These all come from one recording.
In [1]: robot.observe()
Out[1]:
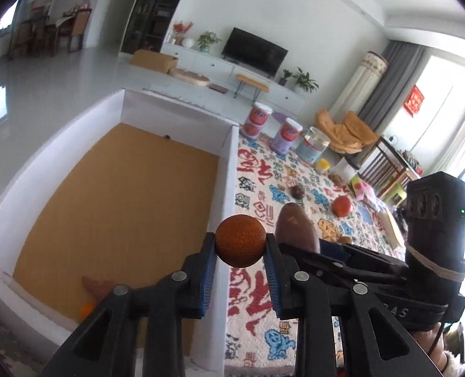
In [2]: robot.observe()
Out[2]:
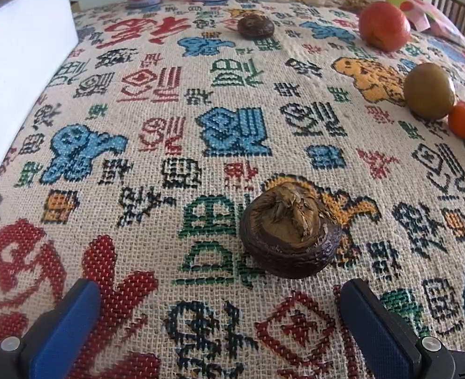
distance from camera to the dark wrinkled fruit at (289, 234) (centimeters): 10.2
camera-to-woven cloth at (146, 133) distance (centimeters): 17.7
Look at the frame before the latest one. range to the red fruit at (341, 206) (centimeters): 52.0
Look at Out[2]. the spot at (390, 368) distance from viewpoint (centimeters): 6.3
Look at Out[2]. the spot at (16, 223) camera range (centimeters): 12.8
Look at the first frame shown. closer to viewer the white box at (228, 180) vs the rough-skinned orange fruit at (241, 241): rough-skinned orange fruit
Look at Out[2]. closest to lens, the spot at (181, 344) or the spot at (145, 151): spot at (181, 344)
